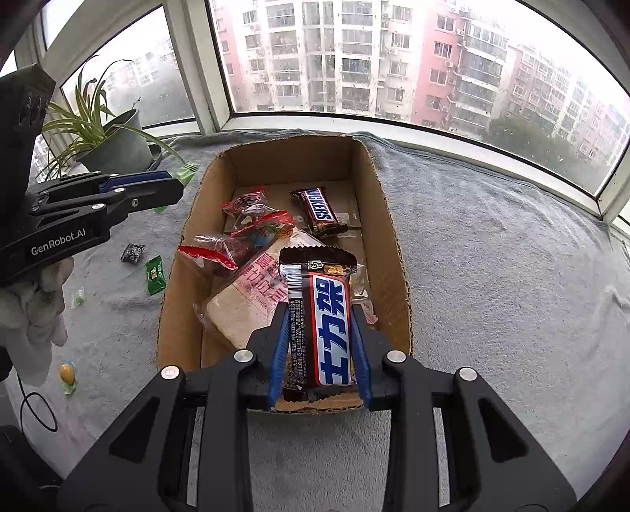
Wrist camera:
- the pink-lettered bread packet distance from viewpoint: 0.177 m
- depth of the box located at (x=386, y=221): 0.188 m
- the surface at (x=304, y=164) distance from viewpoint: 0.281 m
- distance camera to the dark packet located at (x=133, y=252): 0.249 m
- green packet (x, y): (x=154, y=274)
